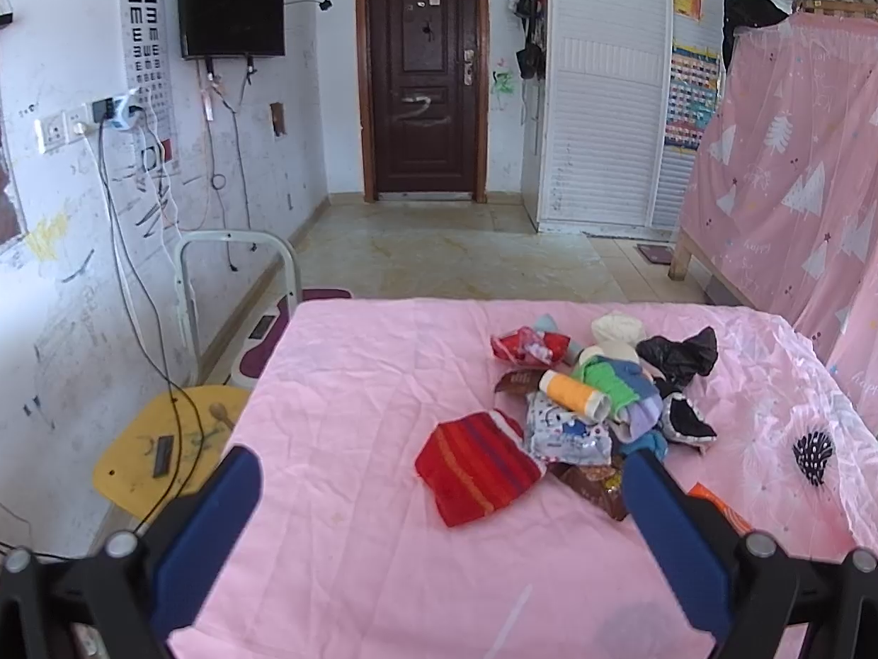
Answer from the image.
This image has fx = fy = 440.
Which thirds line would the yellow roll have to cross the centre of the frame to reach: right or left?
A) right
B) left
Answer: B
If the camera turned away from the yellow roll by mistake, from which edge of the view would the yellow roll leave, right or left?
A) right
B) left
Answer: A
